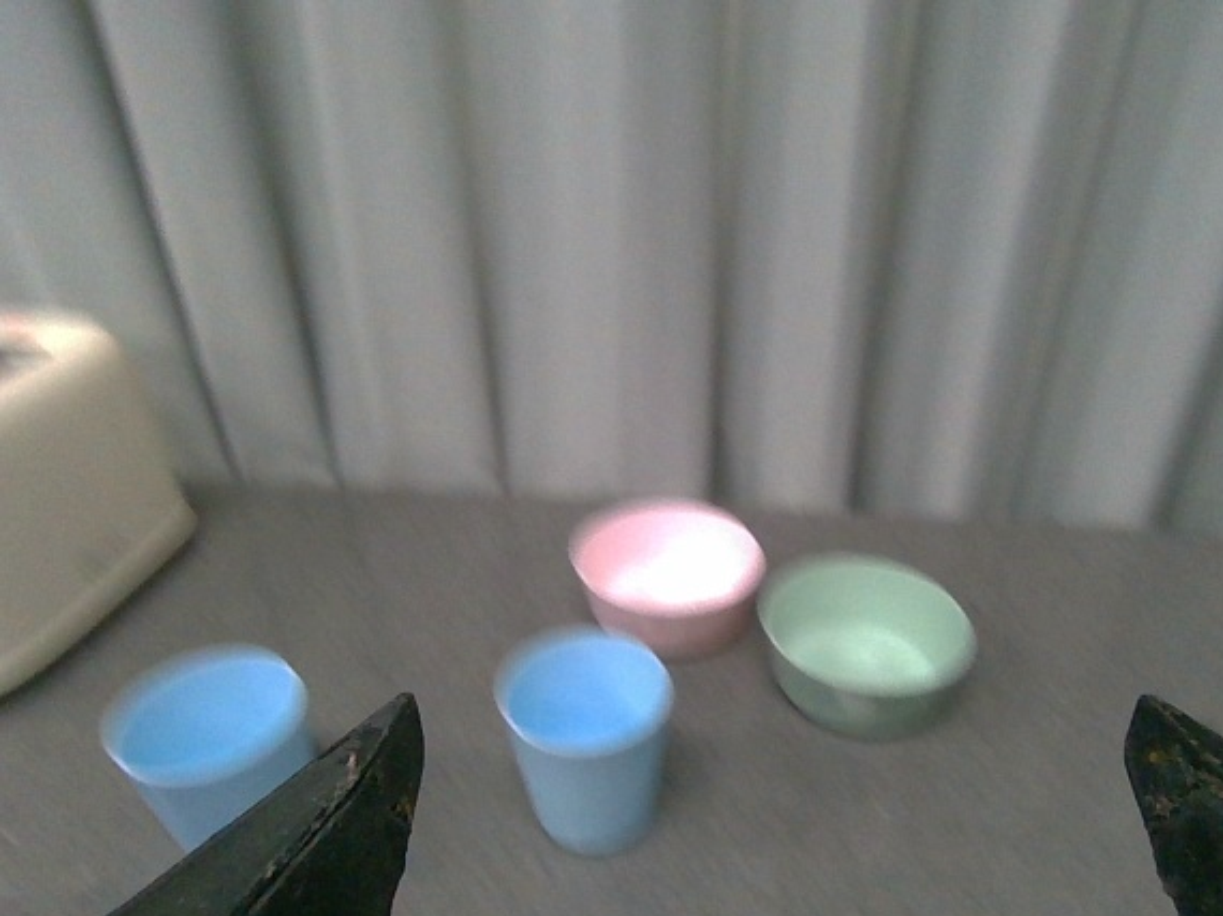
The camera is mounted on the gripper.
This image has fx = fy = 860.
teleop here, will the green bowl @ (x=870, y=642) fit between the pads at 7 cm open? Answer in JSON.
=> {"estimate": false}
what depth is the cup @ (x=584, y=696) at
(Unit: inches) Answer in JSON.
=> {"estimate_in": 16.9}
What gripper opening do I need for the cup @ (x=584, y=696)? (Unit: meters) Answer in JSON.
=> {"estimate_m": 0.070}
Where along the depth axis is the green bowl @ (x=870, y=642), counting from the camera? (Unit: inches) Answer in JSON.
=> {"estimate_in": 21.1}
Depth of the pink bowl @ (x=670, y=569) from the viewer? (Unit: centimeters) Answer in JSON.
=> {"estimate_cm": 60.1}
